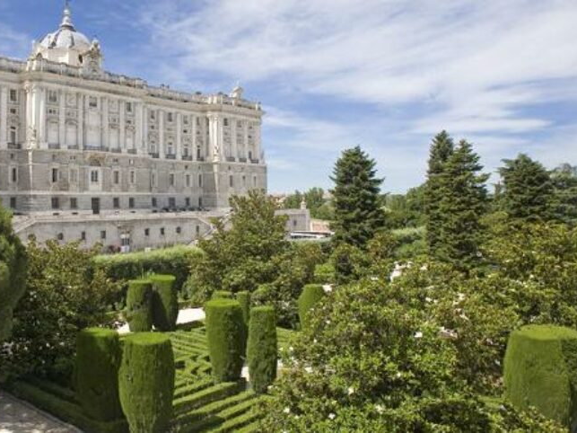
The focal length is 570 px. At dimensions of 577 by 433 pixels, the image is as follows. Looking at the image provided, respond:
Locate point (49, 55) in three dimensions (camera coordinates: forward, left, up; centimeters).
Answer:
(5344, 2309, 1560)

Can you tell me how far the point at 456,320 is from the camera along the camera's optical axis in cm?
1042

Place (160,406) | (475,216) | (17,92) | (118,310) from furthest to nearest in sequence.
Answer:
(17,92), (475,216), (118,310), (160,406)

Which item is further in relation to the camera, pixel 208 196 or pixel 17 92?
pixel 208 196

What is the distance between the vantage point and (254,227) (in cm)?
2323

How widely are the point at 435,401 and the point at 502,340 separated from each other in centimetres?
666

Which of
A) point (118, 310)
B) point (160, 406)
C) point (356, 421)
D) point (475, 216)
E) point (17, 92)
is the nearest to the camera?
point (356, 421)

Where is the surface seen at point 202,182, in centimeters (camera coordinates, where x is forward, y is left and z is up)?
(6306, 966, 377)

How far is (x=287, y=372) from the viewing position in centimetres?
889

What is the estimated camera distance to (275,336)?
15.1 metres

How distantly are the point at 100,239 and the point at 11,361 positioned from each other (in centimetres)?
2683

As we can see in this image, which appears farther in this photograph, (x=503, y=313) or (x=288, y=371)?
(x=503, y=313)

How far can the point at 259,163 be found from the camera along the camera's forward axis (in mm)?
68124

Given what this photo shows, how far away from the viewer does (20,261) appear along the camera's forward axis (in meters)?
11.5

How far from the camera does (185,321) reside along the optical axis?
23406 mm

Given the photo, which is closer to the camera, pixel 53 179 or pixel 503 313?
pixel 503 313

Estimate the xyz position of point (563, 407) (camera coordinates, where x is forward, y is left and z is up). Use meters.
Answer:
(12.67, -5.86, -4.08)

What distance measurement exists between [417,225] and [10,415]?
51.2m

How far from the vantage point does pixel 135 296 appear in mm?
20145

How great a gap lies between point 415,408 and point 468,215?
22.8 meters

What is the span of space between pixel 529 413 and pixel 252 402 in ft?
21.8

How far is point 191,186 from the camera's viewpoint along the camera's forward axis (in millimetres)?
61604

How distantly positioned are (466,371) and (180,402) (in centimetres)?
673
